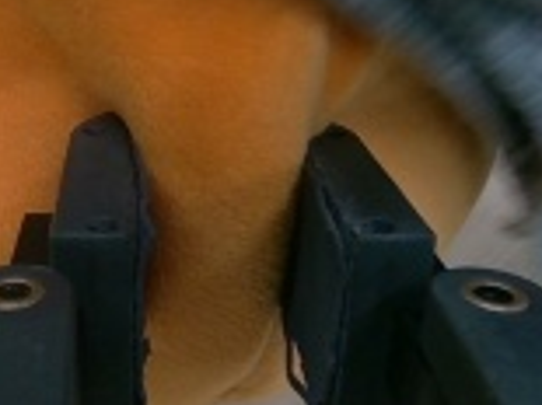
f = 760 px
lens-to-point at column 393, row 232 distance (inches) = 3.2
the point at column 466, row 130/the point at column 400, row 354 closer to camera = point at column 400, row 354
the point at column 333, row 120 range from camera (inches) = 4.2
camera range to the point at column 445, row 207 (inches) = 5.5
